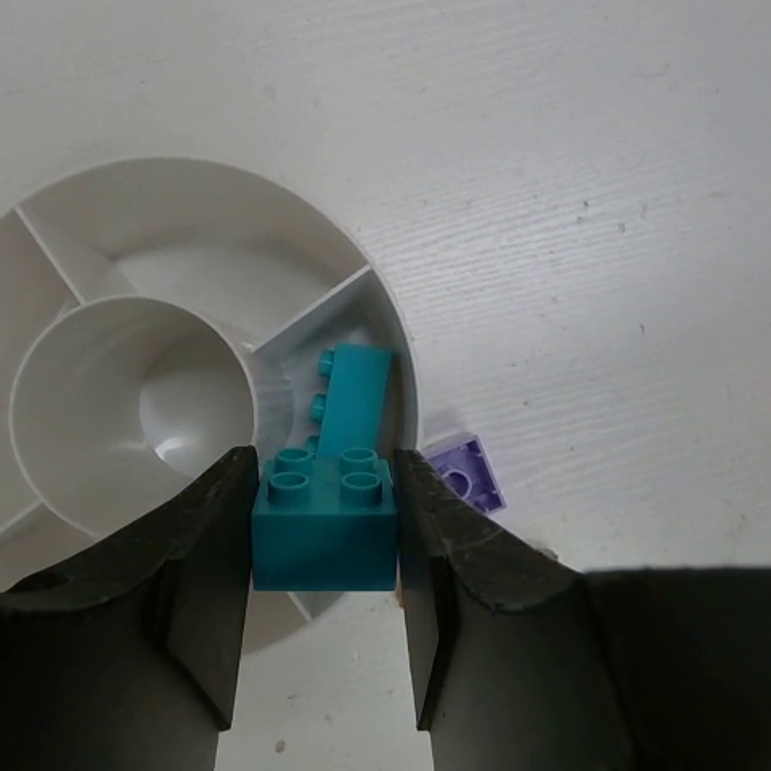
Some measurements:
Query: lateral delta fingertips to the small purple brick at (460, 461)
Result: 0.05 m to the right.
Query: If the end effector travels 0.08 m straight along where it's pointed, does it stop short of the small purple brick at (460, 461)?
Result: Nope.
